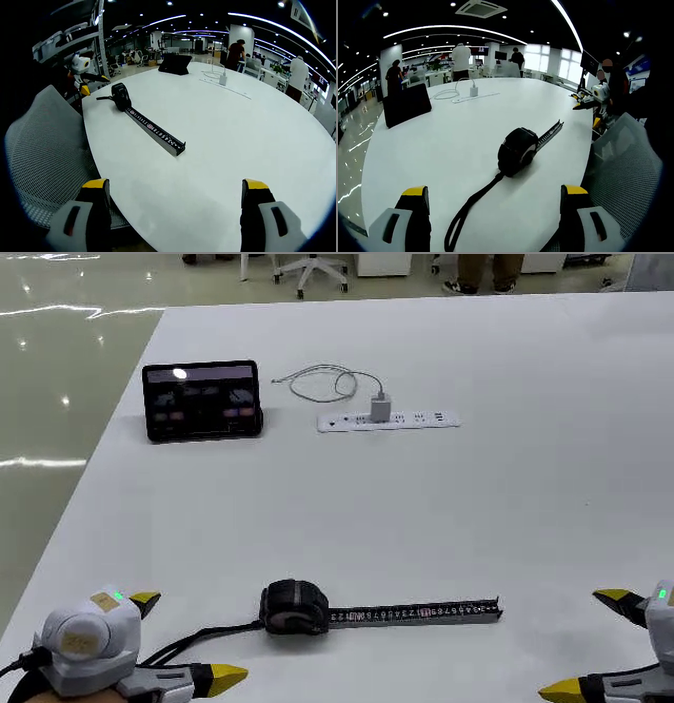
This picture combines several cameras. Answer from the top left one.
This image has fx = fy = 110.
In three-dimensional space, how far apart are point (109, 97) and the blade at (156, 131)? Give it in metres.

0.344 metres

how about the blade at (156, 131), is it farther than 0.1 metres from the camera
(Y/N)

Y

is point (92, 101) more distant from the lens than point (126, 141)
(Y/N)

Y

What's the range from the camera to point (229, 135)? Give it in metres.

0.253 metres

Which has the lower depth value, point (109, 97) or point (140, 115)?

point (140, 115)

